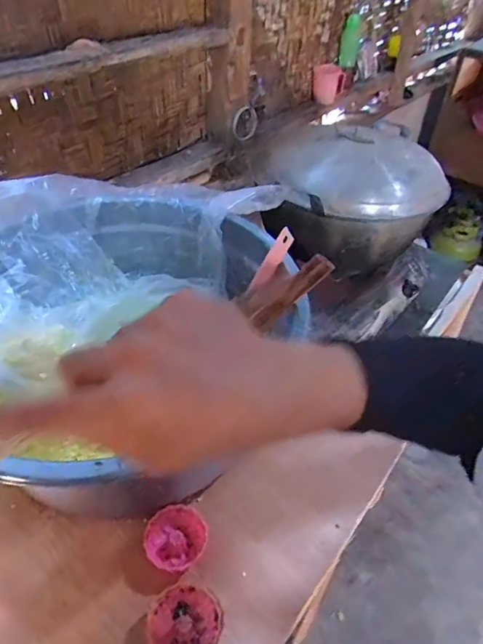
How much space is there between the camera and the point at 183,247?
66.2cm

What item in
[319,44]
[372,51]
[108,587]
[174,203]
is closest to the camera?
[108,587]

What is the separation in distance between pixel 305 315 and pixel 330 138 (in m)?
0.681

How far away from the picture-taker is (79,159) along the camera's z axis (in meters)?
1.074

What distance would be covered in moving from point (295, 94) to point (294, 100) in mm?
18

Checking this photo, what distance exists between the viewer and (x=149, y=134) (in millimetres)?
1197

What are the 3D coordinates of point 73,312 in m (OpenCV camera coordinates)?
(-0.192, -0.010, 0.525)

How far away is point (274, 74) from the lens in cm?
141.7

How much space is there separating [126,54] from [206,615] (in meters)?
0.978

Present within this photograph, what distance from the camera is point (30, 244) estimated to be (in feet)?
1.853

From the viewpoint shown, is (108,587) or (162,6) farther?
(162,6)

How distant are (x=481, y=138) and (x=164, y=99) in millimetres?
1549

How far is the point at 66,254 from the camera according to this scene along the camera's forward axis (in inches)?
22.92

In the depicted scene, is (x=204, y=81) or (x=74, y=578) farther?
(x=204, y=81)

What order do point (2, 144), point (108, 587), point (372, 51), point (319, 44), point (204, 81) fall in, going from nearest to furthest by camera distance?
point (108, 587) → point (2, 144) → point (204, 81) → point (319, 44) → point (372, 51)

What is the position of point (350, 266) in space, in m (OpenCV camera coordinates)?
(0.242, -0.123, 1.019)

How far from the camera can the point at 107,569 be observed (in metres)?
0.454

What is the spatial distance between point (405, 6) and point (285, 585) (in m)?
2.100

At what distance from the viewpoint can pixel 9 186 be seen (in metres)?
0.564

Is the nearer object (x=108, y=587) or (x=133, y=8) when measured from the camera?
(x=108, y=587)

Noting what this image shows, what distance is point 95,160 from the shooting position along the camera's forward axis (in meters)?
1.116

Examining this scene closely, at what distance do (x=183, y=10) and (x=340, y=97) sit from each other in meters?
0.722

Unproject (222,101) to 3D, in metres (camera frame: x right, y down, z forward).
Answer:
(-0.052, -0.593, 1.239)
